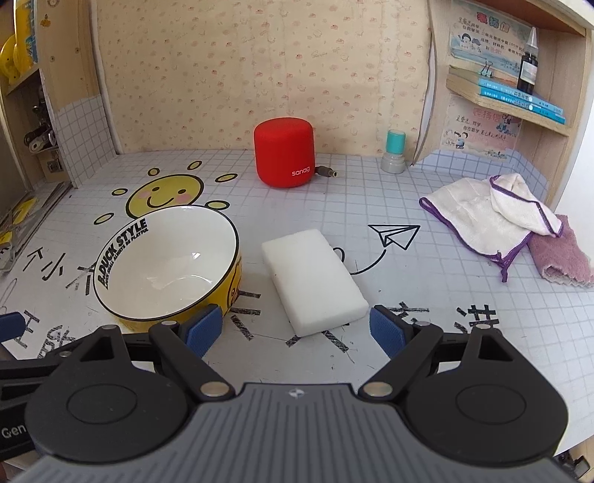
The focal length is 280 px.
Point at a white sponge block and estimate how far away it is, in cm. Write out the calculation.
Pixel: (318, 292)
Endpoints: (279, 294), (345, 266)
Span in the image = √((345 − 279)² + (294 − 266)²) = 72 px
Real span ≈ 5.9 cm
Depth = focal length × real span ÷ span in the image = 280 × 5.9 ÷ 72 = 22.9 cm
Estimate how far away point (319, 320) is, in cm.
19.8
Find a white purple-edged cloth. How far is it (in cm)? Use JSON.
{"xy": [493, 215], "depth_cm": 29.2}
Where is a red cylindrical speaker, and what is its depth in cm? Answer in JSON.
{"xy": [283, 141], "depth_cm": 31.7}
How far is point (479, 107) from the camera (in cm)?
32.0
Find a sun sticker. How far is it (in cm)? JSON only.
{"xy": [172, 190], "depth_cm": 37.0}
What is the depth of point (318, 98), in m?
0.39
